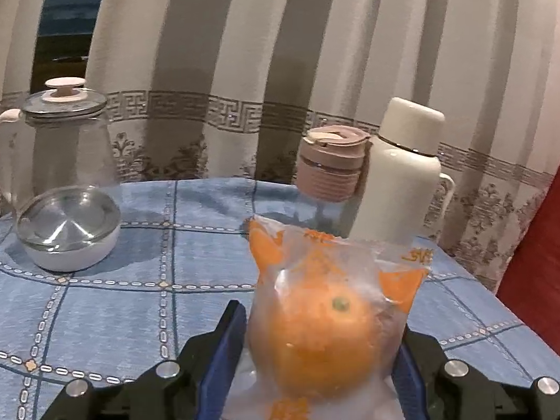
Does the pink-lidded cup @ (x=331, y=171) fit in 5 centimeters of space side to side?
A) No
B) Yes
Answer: A
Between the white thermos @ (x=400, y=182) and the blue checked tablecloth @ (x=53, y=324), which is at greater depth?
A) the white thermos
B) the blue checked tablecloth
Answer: A
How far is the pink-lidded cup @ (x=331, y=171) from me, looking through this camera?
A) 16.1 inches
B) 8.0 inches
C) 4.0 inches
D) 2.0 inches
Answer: A
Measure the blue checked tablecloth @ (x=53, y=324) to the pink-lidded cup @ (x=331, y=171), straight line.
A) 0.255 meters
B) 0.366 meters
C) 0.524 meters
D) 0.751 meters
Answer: B
